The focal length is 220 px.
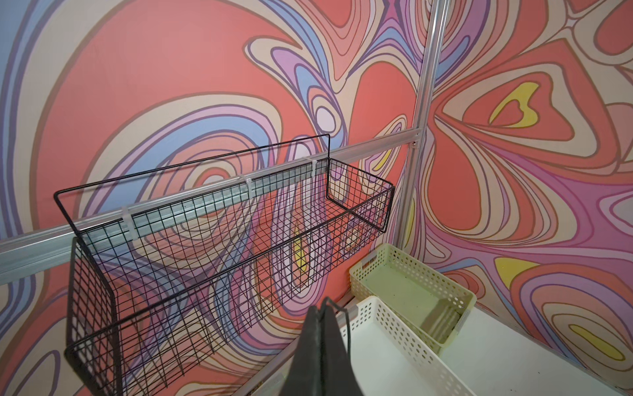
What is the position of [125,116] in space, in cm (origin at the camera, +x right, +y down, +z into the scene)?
(-23.2, -8.7, 26.5)

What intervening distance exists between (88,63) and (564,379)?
1.006 m

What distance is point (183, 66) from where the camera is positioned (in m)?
0.289

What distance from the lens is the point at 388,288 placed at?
72.9cm

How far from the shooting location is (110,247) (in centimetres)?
25.0

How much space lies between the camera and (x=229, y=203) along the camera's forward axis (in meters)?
0.331

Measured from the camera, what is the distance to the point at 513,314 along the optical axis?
26.06 inches

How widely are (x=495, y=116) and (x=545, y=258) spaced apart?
1.190ft

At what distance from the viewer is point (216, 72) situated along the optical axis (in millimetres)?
317

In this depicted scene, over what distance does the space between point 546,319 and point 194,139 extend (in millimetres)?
936

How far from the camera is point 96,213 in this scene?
0.271 metres

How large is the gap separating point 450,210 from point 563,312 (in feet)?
1.137

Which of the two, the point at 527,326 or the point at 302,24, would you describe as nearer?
the point at 302,24

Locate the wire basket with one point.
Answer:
[205, 261]

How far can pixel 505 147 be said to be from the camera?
0.564 meters

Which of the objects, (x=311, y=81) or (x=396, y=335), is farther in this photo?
(x=396, y=335)

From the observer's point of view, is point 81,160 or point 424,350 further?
point 424,350

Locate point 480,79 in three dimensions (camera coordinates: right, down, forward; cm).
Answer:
(41.5, -27.5, 56.5)
